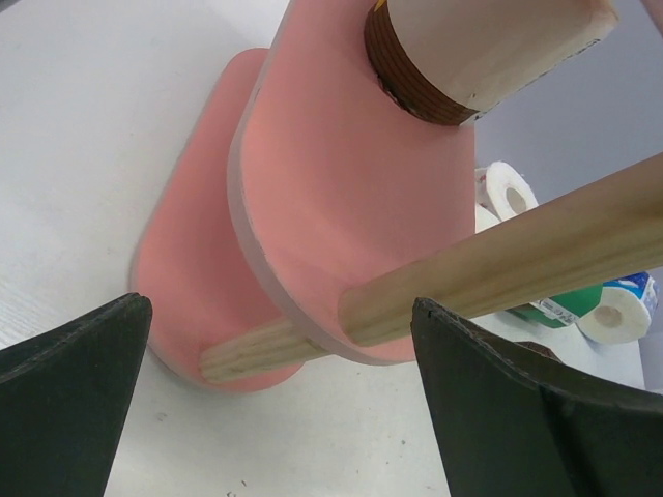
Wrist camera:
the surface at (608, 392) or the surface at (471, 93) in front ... the surface at (608, 392)
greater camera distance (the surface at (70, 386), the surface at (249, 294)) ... the surface at (249, 294)
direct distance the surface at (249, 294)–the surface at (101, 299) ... 118 millimetres
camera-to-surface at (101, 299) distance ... 330 millimetres
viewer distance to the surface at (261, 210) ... 211 millimetres
